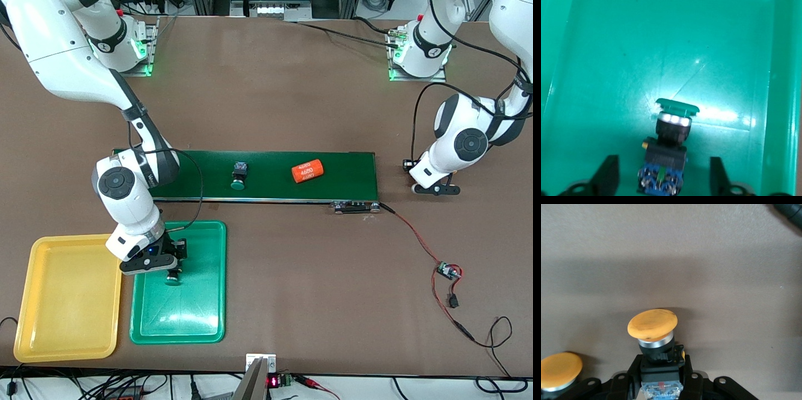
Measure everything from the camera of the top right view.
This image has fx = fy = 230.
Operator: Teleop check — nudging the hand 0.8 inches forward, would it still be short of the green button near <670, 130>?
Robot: yes
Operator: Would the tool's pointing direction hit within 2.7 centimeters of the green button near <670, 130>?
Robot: yes
